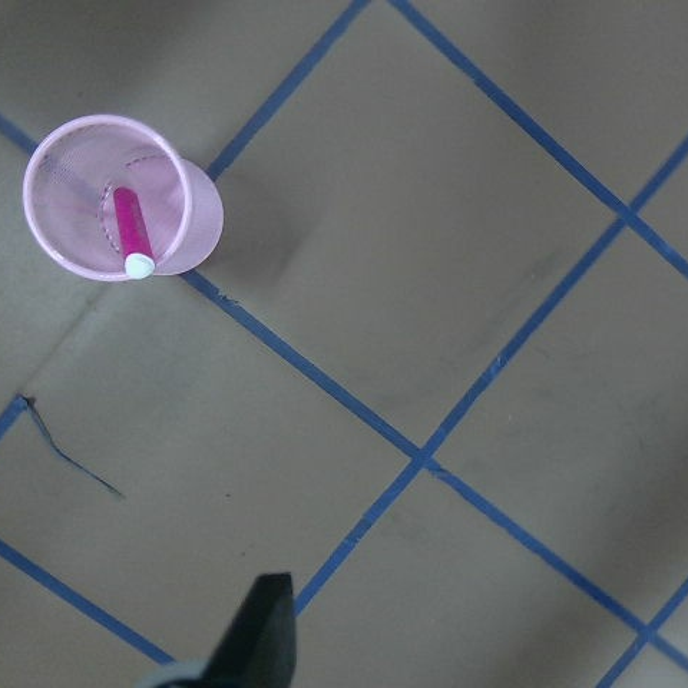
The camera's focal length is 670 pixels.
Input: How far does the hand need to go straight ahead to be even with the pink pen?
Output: Estimated 22.9 cm.
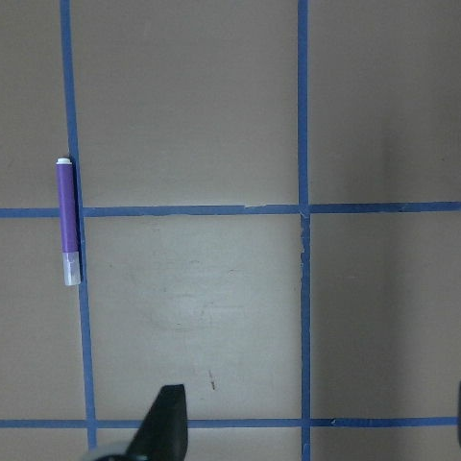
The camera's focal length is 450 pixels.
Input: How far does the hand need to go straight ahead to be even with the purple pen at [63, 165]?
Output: Estimated 31.3 cm.
